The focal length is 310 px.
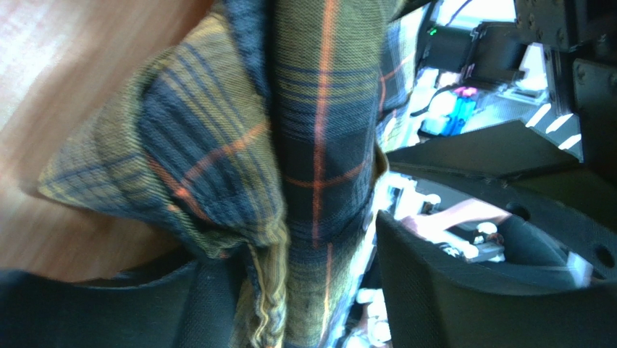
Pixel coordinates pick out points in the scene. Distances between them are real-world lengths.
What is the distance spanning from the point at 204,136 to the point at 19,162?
0.114ft

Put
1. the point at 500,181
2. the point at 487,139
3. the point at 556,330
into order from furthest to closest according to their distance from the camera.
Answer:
the point at 487,139 > the point at 500,181 > the point at 556,330

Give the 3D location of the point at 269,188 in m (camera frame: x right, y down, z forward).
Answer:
(-0.012, 0.003, 0.085)

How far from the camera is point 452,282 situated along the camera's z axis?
6.9 cm

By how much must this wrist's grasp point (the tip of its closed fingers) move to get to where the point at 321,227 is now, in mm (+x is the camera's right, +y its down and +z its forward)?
(4, -2, -50)

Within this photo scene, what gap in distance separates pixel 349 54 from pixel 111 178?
0.061 metres

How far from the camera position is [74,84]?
6.5 cm

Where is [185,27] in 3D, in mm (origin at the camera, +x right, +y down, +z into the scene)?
(-35, -41, 85)

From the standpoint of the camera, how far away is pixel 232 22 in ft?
0.228

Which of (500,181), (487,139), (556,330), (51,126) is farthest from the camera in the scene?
(487,139)

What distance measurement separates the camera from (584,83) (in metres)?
0.105

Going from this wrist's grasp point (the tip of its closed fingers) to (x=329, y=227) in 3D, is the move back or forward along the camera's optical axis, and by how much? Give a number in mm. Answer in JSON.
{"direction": "back", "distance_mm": 48}

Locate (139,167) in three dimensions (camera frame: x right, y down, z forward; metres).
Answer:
(-0.037, -0.002, 0.066)

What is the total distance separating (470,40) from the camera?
1.378 feet

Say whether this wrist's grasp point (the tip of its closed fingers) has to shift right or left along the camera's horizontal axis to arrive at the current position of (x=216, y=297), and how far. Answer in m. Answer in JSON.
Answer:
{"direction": "left", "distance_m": 0.030}

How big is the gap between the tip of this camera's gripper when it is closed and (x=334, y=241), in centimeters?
4.3

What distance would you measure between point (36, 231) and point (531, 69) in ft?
1.535

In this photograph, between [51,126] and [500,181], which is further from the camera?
[500,181]

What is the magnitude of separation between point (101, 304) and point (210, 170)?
1.42 inches

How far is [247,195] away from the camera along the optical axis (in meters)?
0.082

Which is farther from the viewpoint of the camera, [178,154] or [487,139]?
[487,139]

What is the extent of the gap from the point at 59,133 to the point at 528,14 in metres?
0.166

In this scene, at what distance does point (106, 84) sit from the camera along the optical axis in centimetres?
7.1

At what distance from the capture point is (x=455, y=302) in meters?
0.065

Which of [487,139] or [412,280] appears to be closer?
[412,280]

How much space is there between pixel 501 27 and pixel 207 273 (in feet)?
1.493

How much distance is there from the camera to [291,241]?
10.0 centimetres
